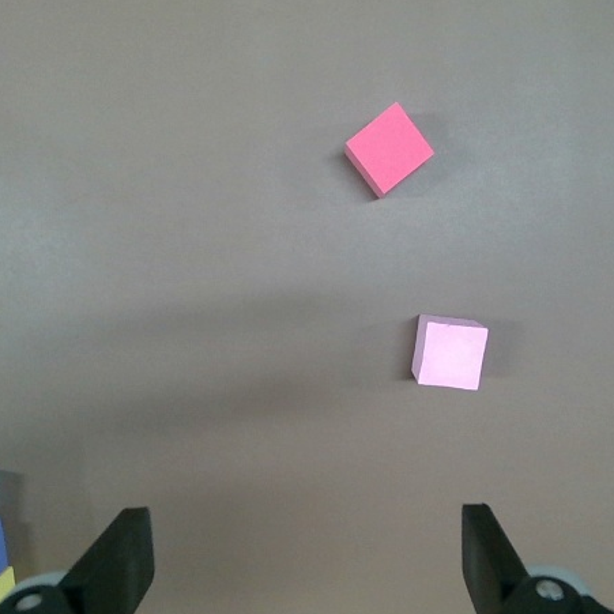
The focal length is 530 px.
The pink block seen at (390, 147) on the left side of the tool? No.
what is distance of the pink block seen at (390, 147) to the camera
Answer in meters. No need to be exact. 0.48 m.
